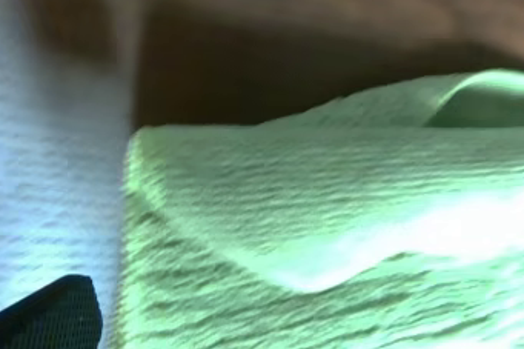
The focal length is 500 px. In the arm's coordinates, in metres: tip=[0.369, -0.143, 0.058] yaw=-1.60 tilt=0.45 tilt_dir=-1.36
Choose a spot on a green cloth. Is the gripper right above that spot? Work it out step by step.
Green cloth: pixel (360, 232)
Spot straight below the gripper: (261, 220)
Error right in the image: about 0.027 m
Error up in the image: about -0.009 m
Image right, in the arm's axes = (cos(yaw), sin(yaw)) = (cos(-1.60), sin(-1.60)) = (-0.029, -1.000)
Image up, in the arm's axes = (-sin(yaw), cos(yaw)) = (1.000, -0.029)
Move = error right * image right + error up * image up = 0.027 * (-0.029, -1.000) + (-0.009) * (1.000, -0.029) = (-0.010, -0.027) m
Target = tip + move = (0.369, -0.143) + (-0.010, -0.027) = (0.359, -0.170) m
Length of the move = sqrt((-0.010)^2 + (-0.027)^2) = 0.029 m
Lined up (within 0.02 m)? 0.029 >= 0.02, so no
